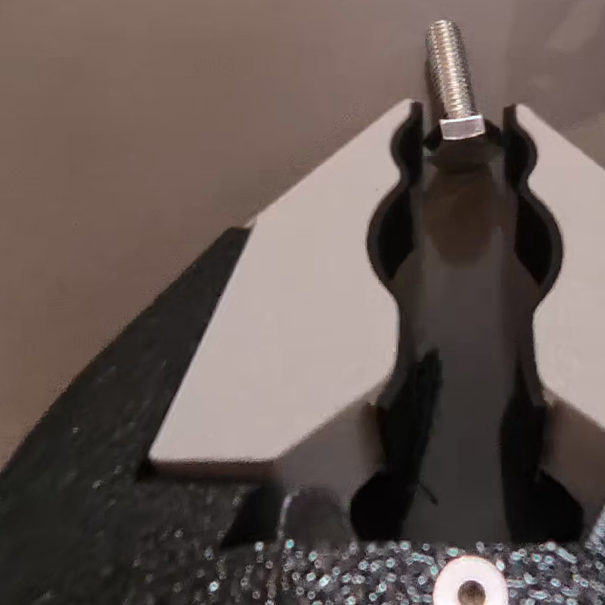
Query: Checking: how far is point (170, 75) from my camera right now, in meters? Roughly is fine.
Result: Estimated at 0.17 m.
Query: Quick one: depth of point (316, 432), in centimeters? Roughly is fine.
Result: Roughly 7 cm from the viewpoint.
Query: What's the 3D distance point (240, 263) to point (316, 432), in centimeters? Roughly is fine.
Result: The distance is about 3 cm.
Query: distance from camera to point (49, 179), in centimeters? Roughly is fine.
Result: Its depth is about 17 cm.
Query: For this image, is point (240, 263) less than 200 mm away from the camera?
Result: Yes
